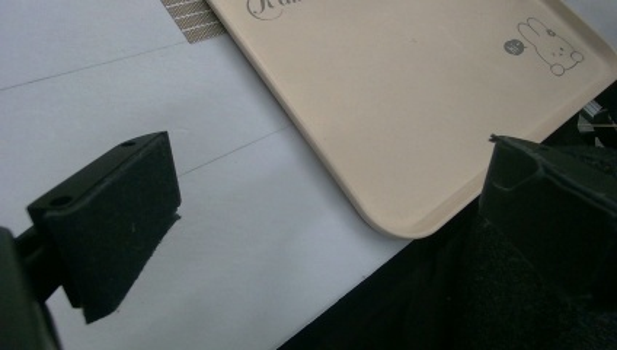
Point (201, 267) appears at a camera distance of 162 mm.
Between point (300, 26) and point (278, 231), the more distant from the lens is point (300, 26).
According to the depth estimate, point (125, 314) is 146 mm from the camera.
